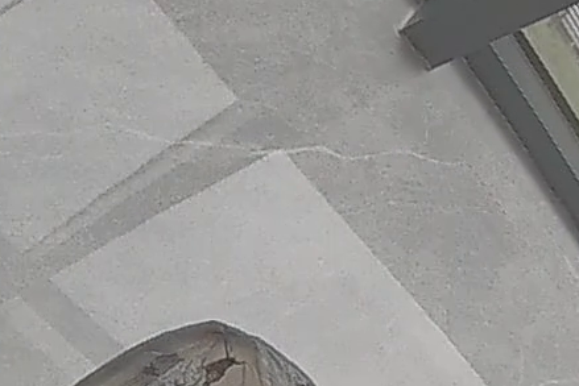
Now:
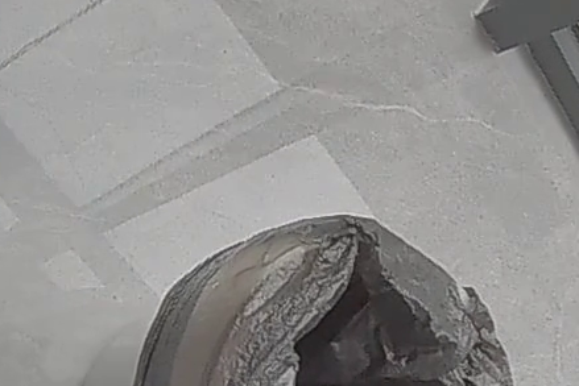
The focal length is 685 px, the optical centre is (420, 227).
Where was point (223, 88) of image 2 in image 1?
[85, 156]
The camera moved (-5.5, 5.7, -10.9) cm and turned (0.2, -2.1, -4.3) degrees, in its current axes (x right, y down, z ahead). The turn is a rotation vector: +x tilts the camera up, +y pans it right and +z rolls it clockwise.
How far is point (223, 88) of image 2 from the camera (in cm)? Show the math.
Match in image 1: (85, 156)
Lens distortion: too large to triangulate
Estimated depth ~ 62.6 cm
